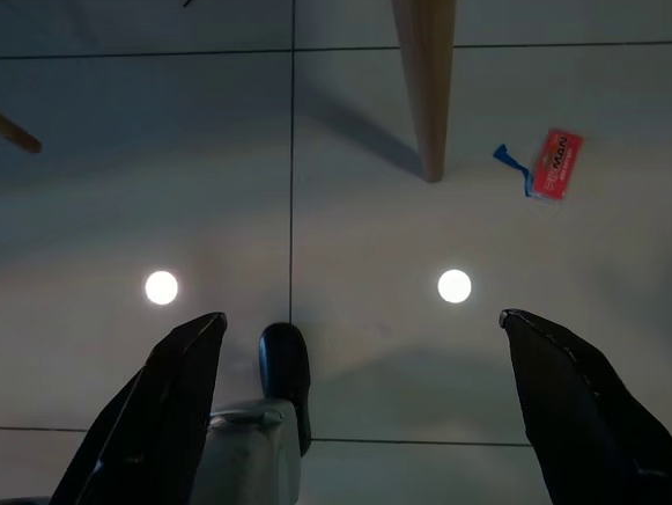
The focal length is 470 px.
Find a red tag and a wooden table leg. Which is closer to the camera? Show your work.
Red tag: pixel (553, 170), depth ≈ 66.5 cm
Wooden table leg: pixel (422, 8), depth ≈ 31.9 cm
Compare the depths: 31.9 < 66.5
Closer: wooden table leg
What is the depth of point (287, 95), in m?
0.711
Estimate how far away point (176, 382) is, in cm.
8.1
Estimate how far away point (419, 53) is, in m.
0.371
